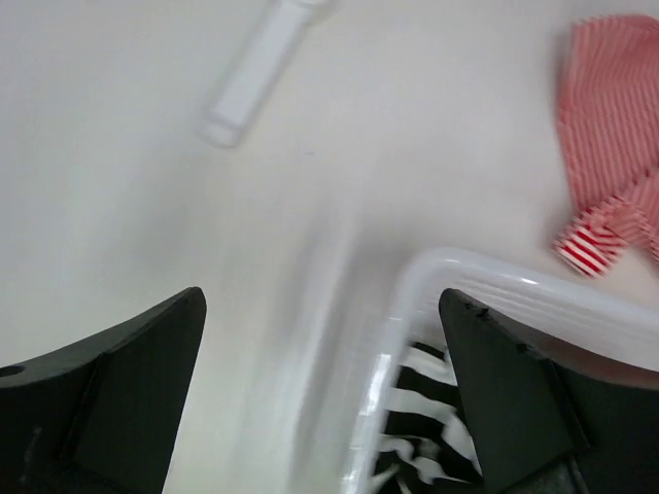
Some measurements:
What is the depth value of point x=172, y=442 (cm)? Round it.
about 12 cm
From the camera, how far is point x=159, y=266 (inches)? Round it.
about 14 in
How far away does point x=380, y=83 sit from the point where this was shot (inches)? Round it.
about 16 in
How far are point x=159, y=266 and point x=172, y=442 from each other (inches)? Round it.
about 10 in
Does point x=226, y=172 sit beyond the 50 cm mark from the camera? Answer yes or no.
no
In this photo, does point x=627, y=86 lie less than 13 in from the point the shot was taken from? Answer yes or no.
no
